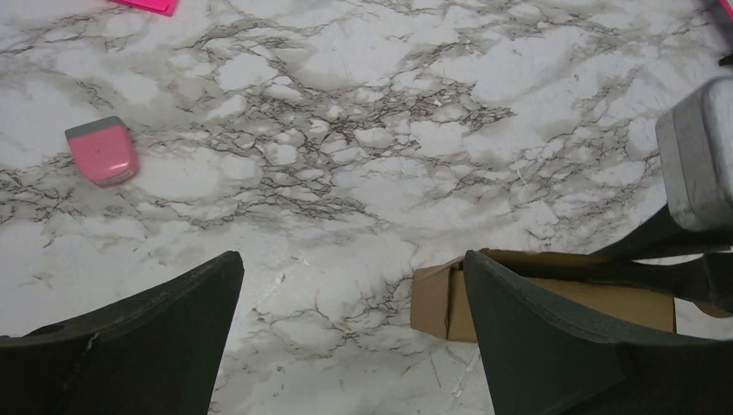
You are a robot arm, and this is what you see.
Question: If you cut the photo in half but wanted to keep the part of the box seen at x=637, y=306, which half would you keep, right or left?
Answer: right

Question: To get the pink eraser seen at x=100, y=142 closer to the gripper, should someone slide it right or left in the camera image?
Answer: right

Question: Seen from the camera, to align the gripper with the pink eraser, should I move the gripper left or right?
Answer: left

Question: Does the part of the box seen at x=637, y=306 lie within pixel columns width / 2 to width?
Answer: yes

